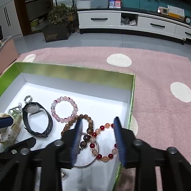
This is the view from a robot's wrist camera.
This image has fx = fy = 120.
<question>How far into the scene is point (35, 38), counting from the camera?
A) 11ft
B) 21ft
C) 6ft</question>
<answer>C</answer>
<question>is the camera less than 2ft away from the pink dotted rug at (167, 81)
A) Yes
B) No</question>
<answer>A</answer>
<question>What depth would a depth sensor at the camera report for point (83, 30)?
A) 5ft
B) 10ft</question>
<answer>A</answer>
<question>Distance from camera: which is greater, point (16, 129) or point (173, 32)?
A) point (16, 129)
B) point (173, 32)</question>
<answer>B</answer>
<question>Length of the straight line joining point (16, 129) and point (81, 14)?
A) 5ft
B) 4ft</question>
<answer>A</answer>
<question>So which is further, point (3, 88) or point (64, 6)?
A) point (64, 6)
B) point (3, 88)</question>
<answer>A</answer>
